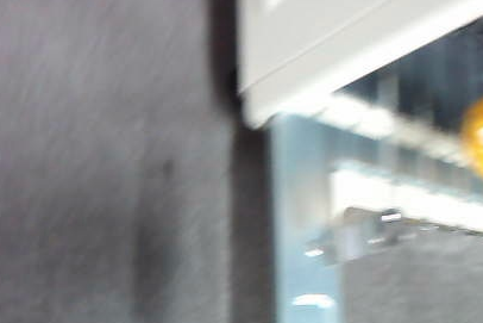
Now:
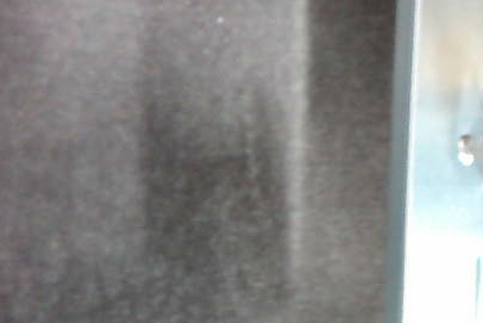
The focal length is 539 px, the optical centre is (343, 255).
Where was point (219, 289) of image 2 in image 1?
out of view
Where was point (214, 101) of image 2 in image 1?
[176, 229]
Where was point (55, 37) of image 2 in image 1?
[94, 195]
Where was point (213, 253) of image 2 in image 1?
[171, 315]
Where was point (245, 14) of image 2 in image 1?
[194, 185]
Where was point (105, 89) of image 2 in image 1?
[117, 221]
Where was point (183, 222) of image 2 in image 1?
[155, 295]
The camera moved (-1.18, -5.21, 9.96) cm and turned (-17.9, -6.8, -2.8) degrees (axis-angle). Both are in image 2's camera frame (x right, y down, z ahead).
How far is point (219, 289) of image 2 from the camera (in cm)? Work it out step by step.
Same point in image 1: out of view, so can't triangulate
Estimated depth ≈ 14.6 cm
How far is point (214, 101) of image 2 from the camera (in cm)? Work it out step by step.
Same point in image 1: (176, 229)
Lens distortion: small
Without the rotation = (176, 229) rotated by (17.9, 6.8, 2.8) degrees = (241, 48)
Parallax in y = 48 - 101 = -53 px
Pixels from centre = 48 - 255 = -207 px
Depth = (focal length × move down - pixels from centre × move ahead) / parallax = (539 × (-5.21) - (-207) × 9.96) / (-53) = (-2808.19 - (-2061.72)) / (-53) = -746.47 / (-53) = 14.1 cm
